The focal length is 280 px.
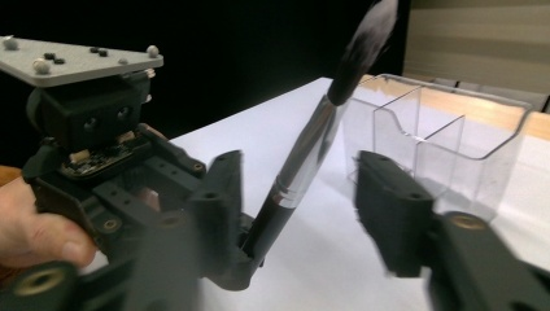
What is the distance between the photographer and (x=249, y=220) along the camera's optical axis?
146 mm

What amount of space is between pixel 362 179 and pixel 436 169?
141 mm

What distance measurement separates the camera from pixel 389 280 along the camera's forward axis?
0.682ft

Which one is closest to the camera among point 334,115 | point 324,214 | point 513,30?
point 334,115

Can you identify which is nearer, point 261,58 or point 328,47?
point 261,58

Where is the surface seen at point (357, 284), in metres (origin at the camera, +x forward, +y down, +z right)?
(0.210, 0.097, 0.062)

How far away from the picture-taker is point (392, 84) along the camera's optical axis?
273mm

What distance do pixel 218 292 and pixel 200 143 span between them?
0.272 m

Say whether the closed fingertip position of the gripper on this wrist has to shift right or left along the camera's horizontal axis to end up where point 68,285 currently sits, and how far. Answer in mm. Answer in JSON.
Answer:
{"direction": "left", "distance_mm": 47}

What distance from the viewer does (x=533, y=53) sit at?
44.13 inches

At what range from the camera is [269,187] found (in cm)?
32.8

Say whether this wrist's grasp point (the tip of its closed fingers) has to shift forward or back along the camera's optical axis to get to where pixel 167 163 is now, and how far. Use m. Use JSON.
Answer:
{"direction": "forward", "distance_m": 0.058}

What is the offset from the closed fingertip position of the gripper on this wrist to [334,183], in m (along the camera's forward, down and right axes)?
(0.198, 0.025, 0.057)

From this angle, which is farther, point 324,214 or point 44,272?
point 324,214

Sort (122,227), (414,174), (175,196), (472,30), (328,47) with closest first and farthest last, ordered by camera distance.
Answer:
1. (122,227)
2. (175,196)
3. (414,174)
4. (328,47)
5. (472,30)

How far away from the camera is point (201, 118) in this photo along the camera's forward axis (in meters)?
0.788

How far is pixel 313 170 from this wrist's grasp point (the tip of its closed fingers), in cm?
2.1

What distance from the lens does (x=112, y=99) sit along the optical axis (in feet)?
0.457

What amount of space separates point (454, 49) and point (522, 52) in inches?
10.44

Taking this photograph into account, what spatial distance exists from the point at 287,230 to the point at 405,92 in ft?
0.562

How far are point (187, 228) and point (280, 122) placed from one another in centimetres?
40.0

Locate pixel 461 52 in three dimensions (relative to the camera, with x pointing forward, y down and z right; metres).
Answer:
(1.336, -0.490, 0.891)

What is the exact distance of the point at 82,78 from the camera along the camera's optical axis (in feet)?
0.400

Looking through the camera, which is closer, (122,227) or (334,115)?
(334,115)

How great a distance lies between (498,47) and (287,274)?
147.4 cm

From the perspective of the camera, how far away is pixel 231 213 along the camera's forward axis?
0.248 ft

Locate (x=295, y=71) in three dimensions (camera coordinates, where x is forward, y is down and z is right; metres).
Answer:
(0.919, -0.271, 0.067)
